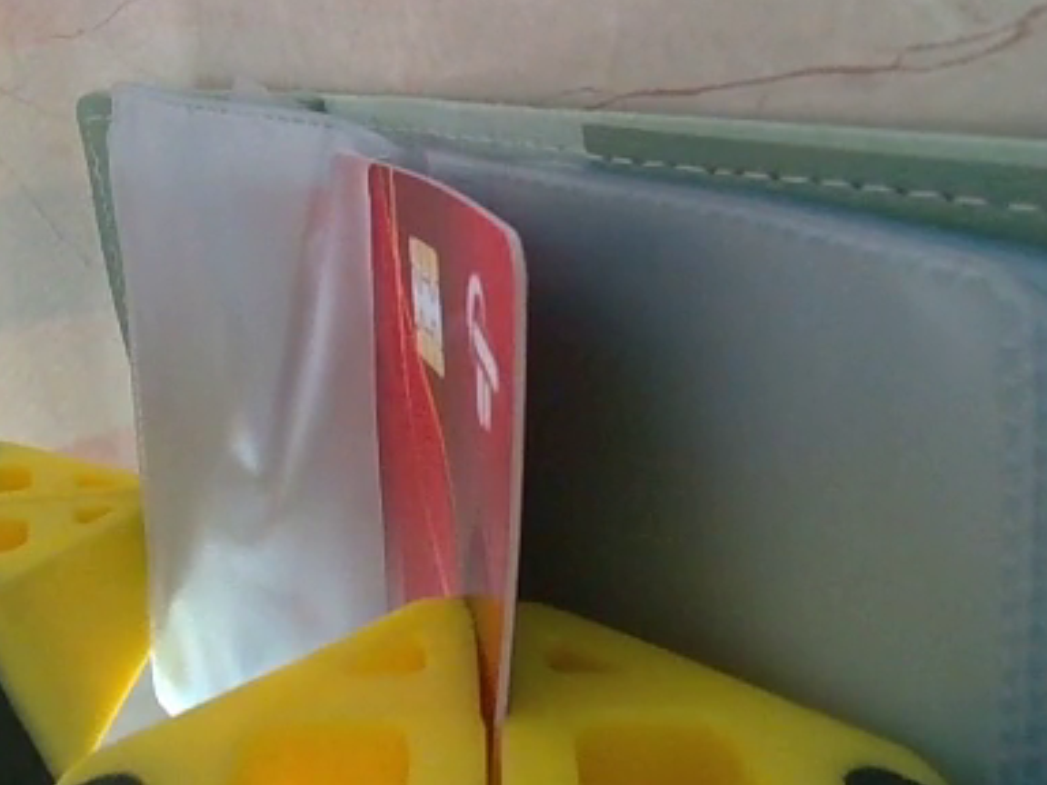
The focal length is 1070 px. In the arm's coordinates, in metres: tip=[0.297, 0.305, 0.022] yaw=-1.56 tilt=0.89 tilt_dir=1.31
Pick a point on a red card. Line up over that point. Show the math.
Red card: at (440, 388)
Going straight down, the gripper lands at: (578, 613)
Error right in the image: about -0.009 m
Error up in the image: about 0.022 m
Image right, in the arm's axes = (cos(yaw), sin(yaw)) = (cos(-1.56), sin(-1.56)) = (0.011, -1.000)
Image up, in the arm's axes = (-sin(yaw), cos(yaw)) = (1.000, 0.011)
Move = error right * image right + error up * image up = -0.009 * (0.011, -1.000) + 0.022 * (1.000, 0.011) = (0.022, 0.009) m
Goal = tip + move = (0.297, 0.305) + (0.022, 0.009) = (0.319, 0.314) m
Length of the move = sqrt(0.022^2 + 0.009^2) = 0.024 m
Lined up before the move (within 0.02 m)? 0.024 >= 0.02, so no
